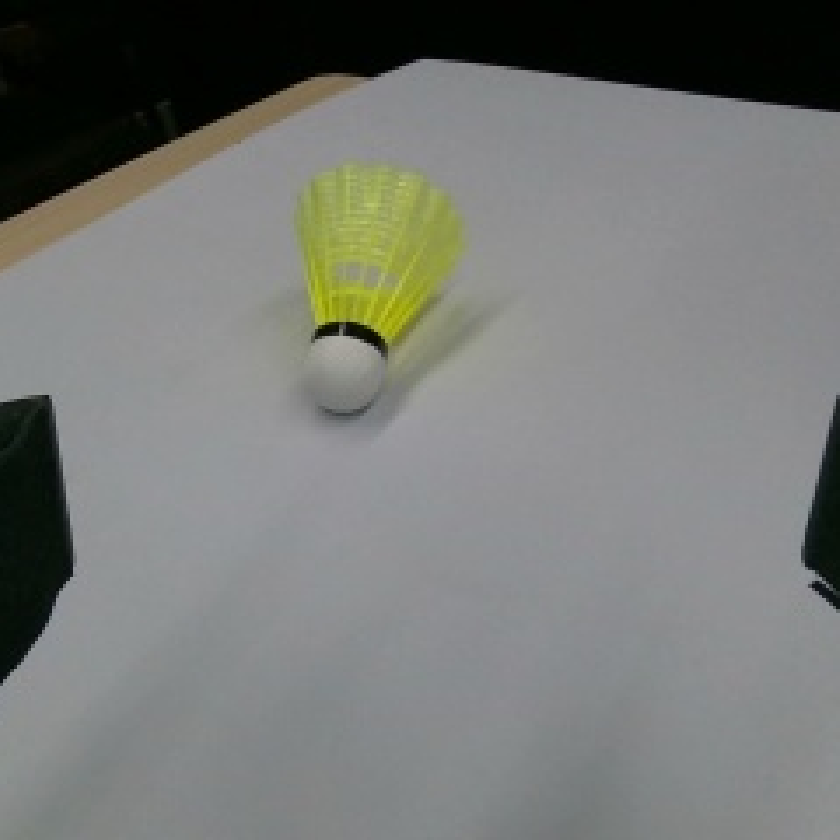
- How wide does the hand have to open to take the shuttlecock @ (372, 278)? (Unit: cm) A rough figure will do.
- 5 centimetres
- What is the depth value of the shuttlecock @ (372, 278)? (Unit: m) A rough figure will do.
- 0.26 metres
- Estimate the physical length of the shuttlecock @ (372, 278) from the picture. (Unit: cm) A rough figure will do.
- 8 centimetres
